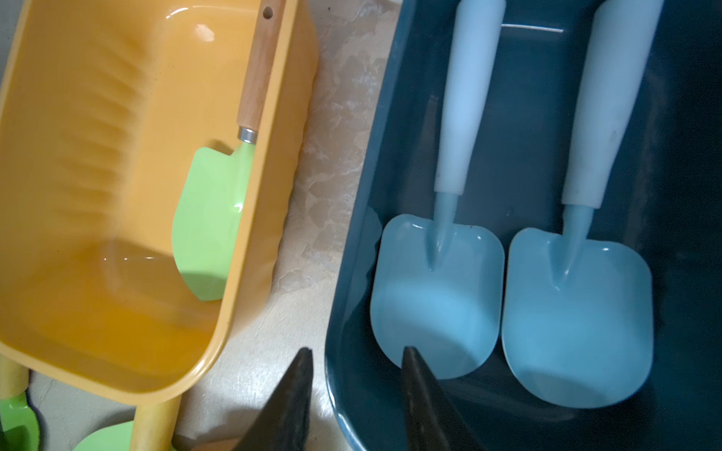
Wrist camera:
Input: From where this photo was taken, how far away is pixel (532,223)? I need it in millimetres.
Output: About 158mm
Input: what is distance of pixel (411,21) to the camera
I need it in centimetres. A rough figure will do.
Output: About 11cm
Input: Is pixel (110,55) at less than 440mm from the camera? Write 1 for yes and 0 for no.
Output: 1
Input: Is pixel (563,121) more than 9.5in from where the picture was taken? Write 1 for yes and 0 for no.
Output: 0
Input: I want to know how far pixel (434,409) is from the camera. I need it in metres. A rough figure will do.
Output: About 0.07m
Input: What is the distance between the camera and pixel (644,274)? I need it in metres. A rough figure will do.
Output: About 0.14m
